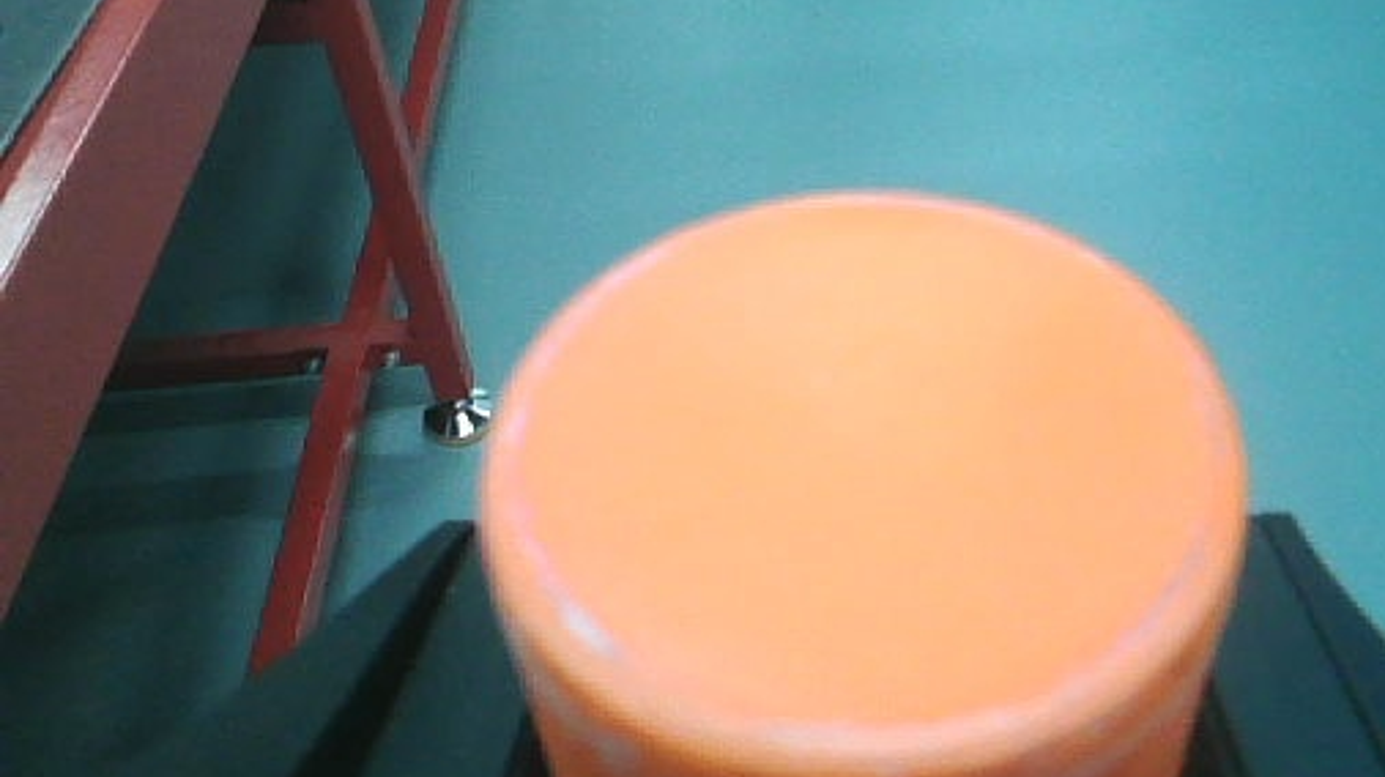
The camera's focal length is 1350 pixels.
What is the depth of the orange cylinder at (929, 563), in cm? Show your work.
Actual span ≈ 4.5 cm
Edge pixels: (485, 563), (1241, 563)
Span in the image = 1241 - 485 = 756 px
Distance = focal length * actual span / span in the image = 1350 * 4.5 / 756 = 8.0 cm
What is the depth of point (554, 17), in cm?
231.5
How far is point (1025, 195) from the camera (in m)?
1.884
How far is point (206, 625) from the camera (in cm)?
132.2
